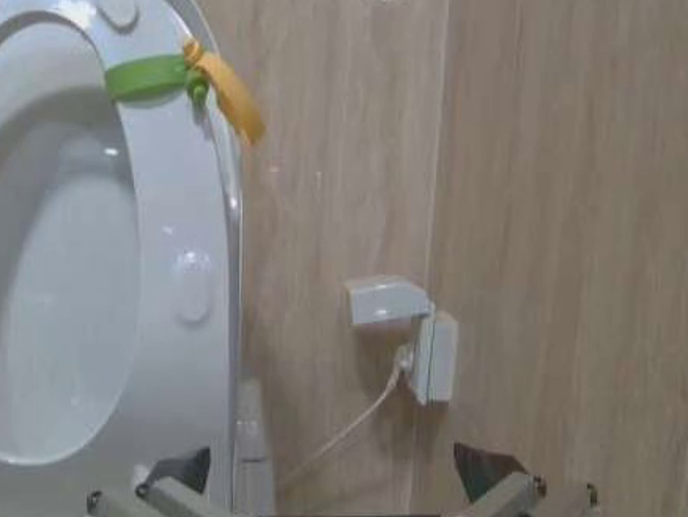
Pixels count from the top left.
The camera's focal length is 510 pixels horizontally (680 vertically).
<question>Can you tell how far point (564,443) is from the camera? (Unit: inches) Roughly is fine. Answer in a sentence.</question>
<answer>Seen from the camera, point (564,443) lies at a depth of 19in.</answer>
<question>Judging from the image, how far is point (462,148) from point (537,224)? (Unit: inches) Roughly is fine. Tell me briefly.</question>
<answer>The straight-line distance between point (462,148) and point (537,224) is 9in.</answer>
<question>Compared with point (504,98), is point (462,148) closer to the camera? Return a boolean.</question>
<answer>False</answer>
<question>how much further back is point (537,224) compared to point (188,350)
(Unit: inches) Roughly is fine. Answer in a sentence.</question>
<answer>Seen from the camera, point (537,224) lies further off than point (188,350) by about 5in.</answer>
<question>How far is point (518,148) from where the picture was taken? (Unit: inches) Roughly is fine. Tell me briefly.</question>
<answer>The camera depth at point (518,148) is 24in.</answer>
